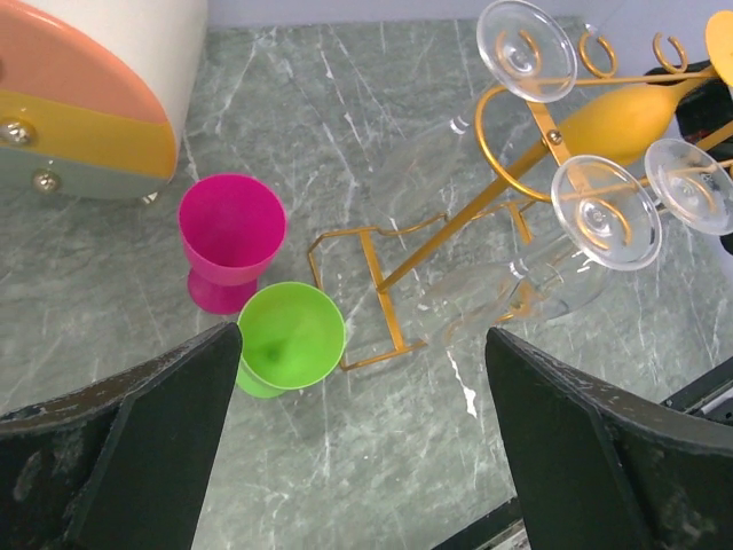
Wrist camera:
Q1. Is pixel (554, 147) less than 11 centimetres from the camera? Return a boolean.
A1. False

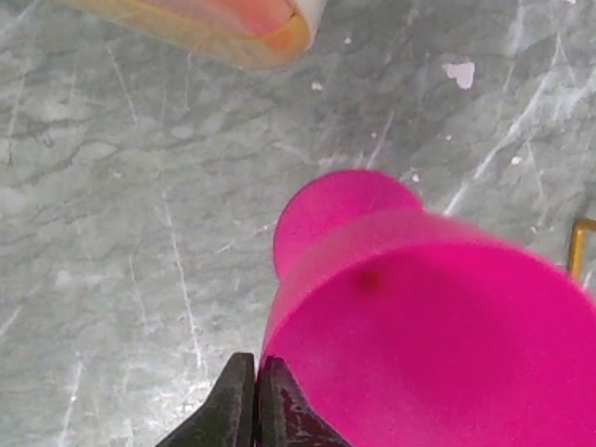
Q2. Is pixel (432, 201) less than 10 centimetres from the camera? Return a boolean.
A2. False

